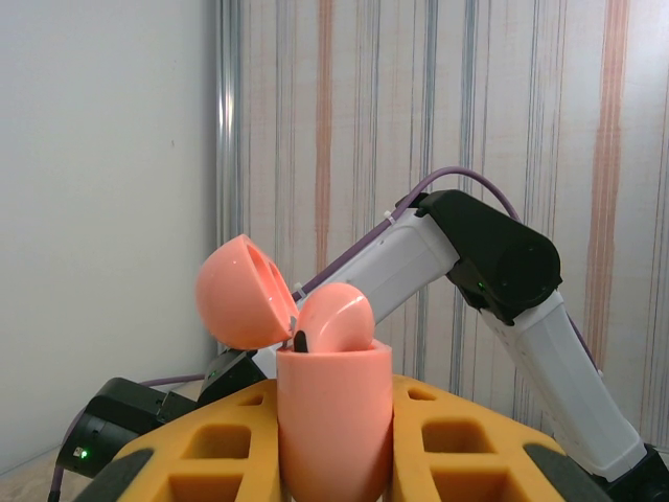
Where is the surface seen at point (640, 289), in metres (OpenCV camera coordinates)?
(0.509, 0.067, 0.662)

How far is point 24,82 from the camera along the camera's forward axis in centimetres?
62.8

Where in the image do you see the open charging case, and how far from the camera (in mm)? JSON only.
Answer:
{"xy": [335, 450], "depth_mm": 64}

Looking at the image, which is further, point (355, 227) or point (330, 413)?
point (355, 227)

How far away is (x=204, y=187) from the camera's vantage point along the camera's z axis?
99.8 centimetres

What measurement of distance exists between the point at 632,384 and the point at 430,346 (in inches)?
13.30

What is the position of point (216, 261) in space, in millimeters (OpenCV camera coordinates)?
(-21, 2, 74)

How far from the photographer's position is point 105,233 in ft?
2.527

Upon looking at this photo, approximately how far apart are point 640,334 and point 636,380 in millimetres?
78

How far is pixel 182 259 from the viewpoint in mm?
953

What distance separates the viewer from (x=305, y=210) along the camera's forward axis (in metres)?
0.918

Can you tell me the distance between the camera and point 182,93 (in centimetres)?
91.4

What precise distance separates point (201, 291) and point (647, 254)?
79.2cm

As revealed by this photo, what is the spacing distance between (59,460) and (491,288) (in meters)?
0.349

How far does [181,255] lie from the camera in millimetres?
948

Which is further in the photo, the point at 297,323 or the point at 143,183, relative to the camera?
the point at 143,183

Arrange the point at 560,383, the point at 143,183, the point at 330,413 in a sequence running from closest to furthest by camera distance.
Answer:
1. the point at 330,413
2. the point at 560,383
3. the point at 143,183

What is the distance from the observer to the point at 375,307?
1.088 ft
